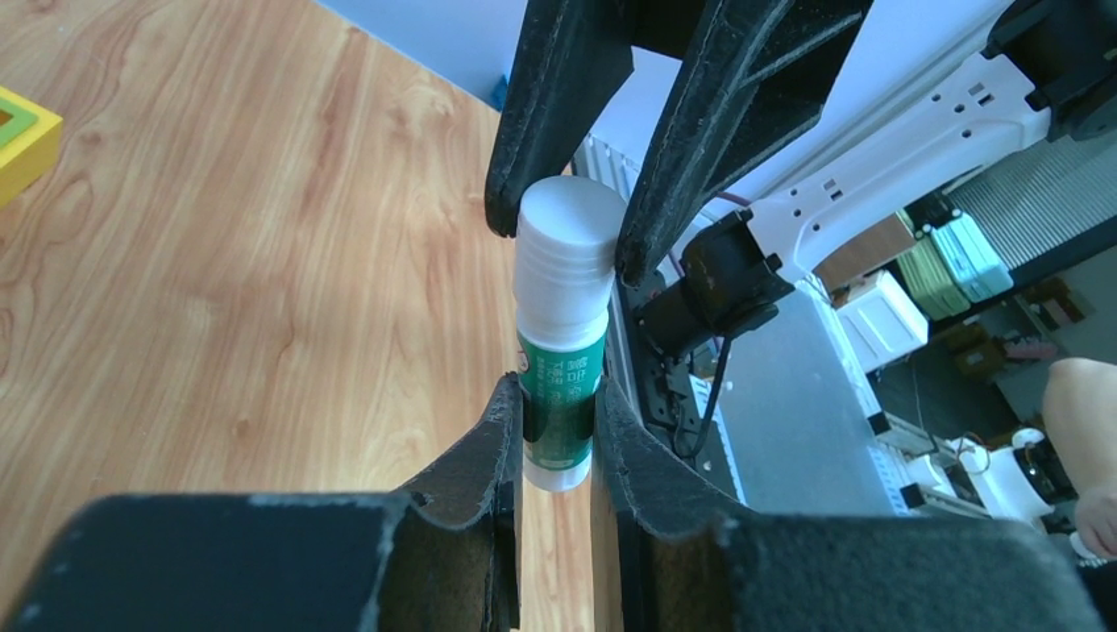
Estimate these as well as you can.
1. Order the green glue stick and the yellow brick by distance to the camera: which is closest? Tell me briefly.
Going with the green glue stick.
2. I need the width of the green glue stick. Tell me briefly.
The green glue stick: about 2 centimetres.
